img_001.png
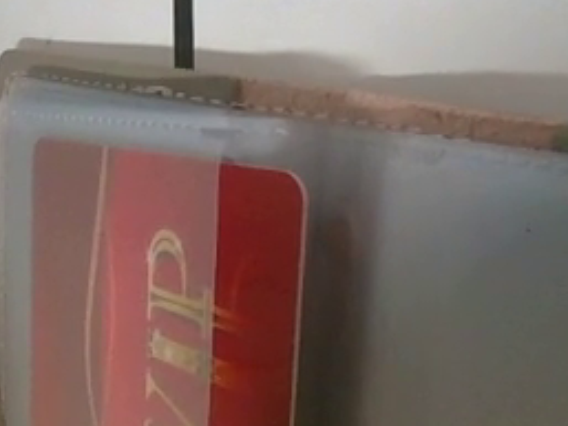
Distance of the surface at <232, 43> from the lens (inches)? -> The camera is 4.4 in from the surface at <232, 43>.
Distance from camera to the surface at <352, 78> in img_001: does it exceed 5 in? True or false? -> false
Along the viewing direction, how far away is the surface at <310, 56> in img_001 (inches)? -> 4.1 in.
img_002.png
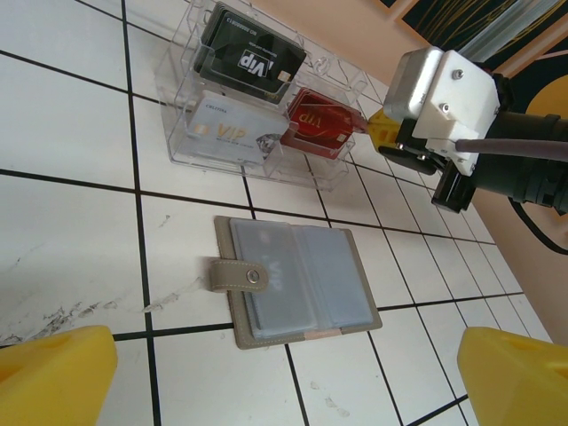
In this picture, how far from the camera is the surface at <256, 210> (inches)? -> Around 12.3 in.
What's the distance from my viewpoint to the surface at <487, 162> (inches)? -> Close to 9.3 in.
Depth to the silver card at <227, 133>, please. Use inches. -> Around 11.5 in.
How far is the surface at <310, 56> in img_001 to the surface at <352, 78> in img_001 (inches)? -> roughly 0.3 in
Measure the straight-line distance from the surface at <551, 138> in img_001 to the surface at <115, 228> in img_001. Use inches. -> ~2.2 in
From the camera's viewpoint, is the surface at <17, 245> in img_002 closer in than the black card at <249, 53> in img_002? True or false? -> true
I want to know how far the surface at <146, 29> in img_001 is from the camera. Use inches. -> I'd say 4.9 in.
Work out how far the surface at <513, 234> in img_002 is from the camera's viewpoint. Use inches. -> It's about 27.6 in away.
